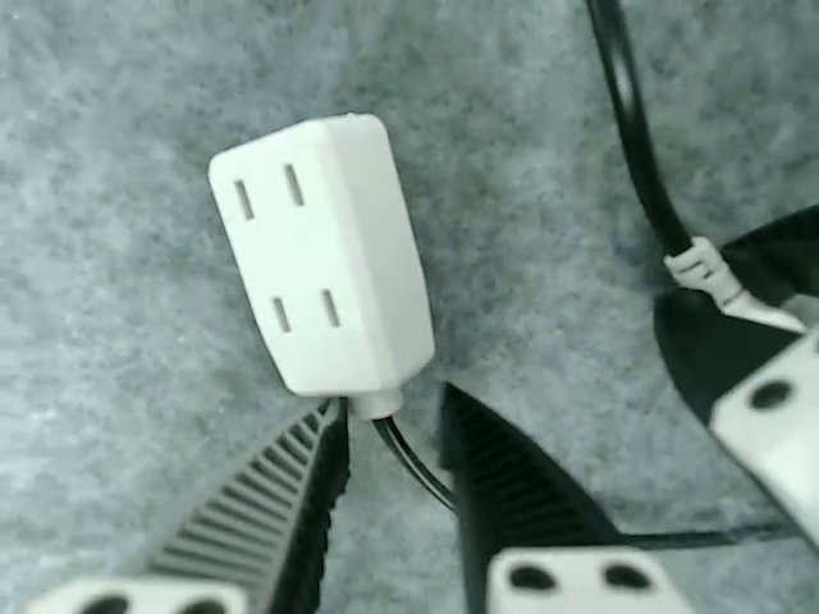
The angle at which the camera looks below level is 77 deg.
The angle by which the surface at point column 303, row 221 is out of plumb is 58 deg.
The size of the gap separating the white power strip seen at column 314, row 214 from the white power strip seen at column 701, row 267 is 5.3 cm.
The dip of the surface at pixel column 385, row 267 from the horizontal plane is 42 deg.
